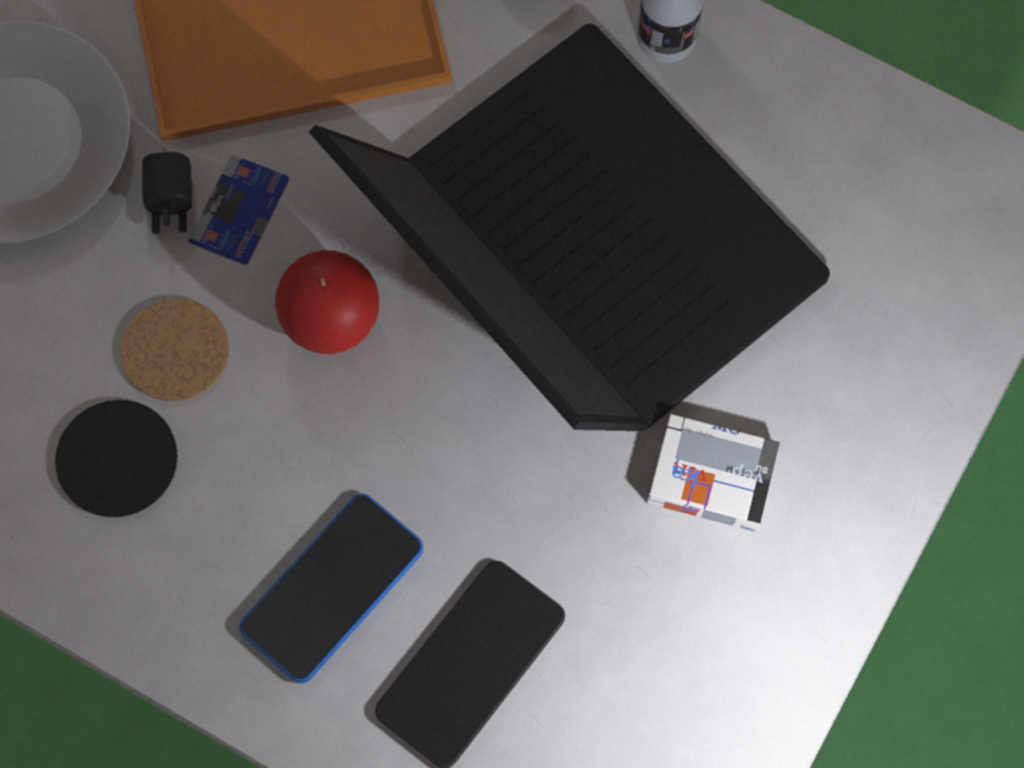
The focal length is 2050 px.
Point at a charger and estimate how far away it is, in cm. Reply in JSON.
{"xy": [167, 187], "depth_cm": 165.2}
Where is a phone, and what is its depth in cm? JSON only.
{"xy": [470, 664], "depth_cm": 156.0}
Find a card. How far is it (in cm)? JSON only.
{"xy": [239, 209], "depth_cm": 168.8}
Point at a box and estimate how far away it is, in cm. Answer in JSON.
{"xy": [713, 473], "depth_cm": 159.0}
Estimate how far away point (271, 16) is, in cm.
174.3
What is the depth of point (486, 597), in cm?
157.7
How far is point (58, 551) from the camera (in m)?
1.596
